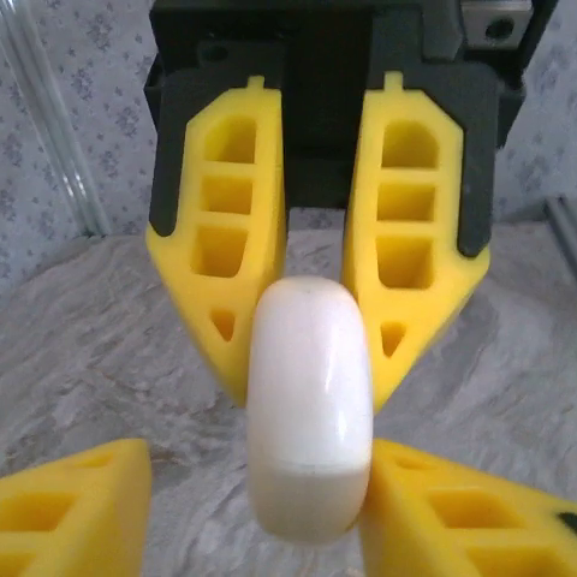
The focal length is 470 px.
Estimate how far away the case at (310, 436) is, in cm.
7.8
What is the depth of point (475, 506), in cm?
7.0
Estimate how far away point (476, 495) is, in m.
0.07
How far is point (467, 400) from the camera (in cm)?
37.6
